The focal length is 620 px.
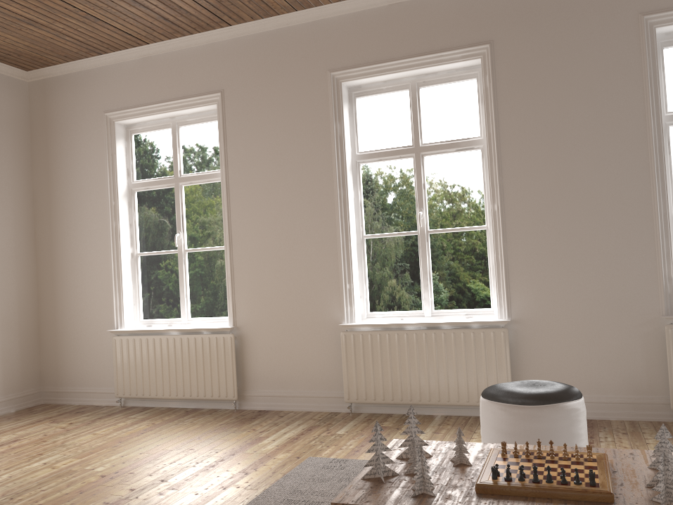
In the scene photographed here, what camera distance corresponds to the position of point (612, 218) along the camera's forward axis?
4.08 metres

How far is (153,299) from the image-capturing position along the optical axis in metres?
5.62

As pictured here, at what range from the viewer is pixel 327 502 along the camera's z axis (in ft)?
9.48

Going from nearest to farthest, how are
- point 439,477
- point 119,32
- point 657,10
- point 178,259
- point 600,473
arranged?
point 600,473, point 439,477, point 657,10, point 119,32, point 178,259

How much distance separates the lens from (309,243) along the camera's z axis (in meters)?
4.85

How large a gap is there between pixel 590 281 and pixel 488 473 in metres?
2.33

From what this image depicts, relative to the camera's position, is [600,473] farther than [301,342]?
No

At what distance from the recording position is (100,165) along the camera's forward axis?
5.58m

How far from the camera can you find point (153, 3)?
14.9 feet

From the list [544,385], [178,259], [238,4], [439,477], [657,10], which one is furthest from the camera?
[178,259]

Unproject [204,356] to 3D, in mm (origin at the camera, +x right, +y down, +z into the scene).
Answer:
(-1074, 847, 5092)

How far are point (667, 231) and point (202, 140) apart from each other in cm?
369

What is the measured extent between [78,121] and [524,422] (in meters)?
4.68

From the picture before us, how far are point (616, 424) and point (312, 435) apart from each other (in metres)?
1.94

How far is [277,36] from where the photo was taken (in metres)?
4.96

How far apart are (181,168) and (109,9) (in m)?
1.42

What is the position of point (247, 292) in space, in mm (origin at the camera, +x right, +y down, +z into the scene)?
(-722, 321, 5043)

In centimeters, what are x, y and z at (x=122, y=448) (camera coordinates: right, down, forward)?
(-139, 127, 406)

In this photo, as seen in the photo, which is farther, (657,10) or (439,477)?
(657,10)

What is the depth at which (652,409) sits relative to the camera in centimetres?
398

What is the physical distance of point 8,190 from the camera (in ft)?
18.4

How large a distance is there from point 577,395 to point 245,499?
169 centimetres
